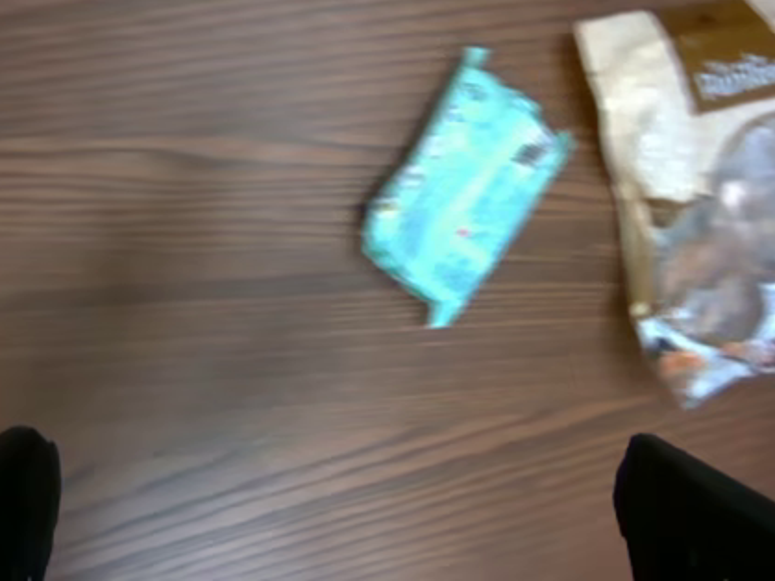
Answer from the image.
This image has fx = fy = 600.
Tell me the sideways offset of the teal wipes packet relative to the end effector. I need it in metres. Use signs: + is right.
0.06
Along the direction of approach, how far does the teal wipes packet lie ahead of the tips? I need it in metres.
0.21
